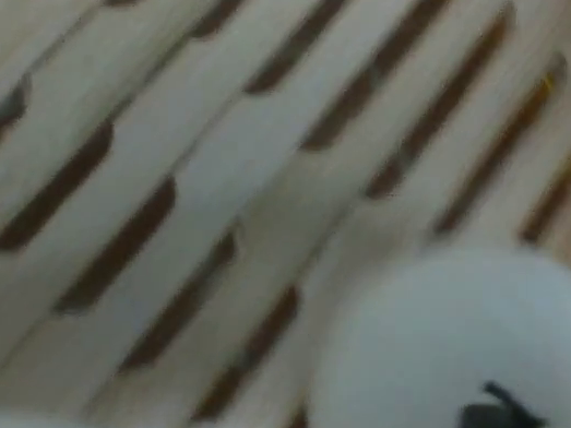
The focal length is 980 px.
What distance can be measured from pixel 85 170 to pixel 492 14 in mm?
85

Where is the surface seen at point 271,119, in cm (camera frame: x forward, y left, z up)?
(17.4, 0.3, 1.7)

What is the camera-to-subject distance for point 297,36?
18.0cm

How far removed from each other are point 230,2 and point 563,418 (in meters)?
0.09

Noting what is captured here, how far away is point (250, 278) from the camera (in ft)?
0.54

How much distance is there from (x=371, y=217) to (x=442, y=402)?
4.7cm

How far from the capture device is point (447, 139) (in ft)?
0.60

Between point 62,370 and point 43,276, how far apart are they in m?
0.01

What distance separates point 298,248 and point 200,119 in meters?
0.03

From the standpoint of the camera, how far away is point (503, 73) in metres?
0.19

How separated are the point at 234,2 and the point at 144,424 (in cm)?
7.6

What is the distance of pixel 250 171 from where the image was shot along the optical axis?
6.69 inches

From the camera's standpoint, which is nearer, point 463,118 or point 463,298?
point 463,298

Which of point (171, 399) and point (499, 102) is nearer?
point (171, 399)

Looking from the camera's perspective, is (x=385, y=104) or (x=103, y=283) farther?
(x=385, y=104)

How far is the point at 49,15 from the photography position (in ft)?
0.54

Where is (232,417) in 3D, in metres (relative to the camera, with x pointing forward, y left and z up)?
(0.156, 0.009, -0.032)

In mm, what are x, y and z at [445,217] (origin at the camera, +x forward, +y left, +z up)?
(179, -29, -1)

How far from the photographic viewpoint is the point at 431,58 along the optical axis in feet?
0.61

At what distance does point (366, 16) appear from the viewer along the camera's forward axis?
0.18 metres

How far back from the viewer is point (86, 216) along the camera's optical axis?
157mm
